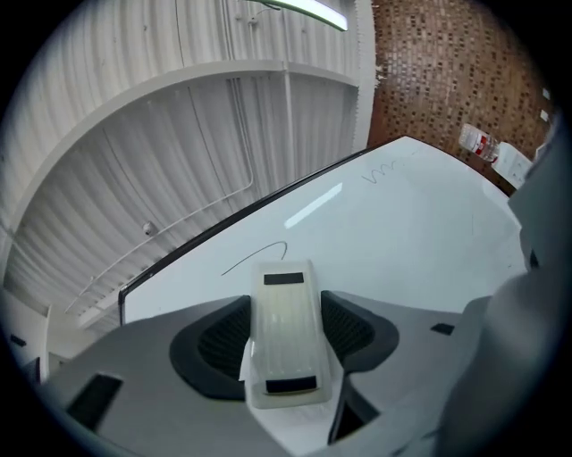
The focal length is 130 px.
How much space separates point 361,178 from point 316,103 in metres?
1.939

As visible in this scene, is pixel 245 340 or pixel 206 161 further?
pixel 206 161

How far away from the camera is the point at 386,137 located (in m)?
1.509

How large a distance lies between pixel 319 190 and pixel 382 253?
14.3cm

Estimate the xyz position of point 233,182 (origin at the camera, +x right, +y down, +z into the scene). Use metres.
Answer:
(-0.579, -0.493, 1.425)

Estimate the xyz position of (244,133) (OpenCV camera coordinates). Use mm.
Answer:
(-414, -946, 1184)

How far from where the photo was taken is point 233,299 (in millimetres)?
80

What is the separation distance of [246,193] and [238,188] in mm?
126

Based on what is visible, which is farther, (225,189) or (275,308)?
(225,189)

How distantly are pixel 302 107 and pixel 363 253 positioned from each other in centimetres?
192.4

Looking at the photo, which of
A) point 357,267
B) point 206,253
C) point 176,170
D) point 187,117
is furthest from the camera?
point 176,170

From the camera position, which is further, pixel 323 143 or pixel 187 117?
pixel 323 143

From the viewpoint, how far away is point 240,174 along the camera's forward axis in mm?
1426

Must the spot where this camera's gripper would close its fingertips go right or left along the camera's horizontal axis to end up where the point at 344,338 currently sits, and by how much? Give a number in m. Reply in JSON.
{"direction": "right", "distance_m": 0.026}

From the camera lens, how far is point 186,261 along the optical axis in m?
0.162

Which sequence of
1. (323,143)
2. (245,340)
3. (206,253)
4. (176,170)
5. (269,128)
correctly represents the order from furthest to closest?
(323,143) → (269,128) → (176,170) → (206,253) → (245,340)

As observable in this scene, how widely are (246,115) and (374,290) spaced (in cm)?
157.7

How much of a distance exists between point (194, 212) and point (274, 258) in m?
1.527

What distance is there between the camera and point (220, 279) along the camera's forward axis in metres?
0.145

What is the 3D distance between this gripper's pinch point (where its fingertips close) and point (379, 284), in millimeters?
92

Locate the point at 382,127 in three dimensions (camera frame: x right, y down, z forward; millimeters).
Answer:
(1444, -1467, 1462)

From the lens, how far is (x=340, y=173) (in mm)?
260

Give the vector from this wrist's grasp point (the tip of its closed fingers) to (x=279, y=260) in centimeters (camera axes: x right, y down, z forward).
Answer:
(-1.5, -1.4, 4.4)

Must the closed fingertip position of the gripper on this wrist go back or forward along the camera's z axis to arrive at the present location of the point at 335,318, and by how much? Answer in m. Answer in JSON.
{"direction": "back", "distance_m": 0.038}

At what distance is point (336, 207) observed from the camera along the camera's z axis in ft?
0.649

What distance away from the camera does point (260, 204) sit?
21.5cm

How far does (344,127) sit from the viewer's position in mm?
1893
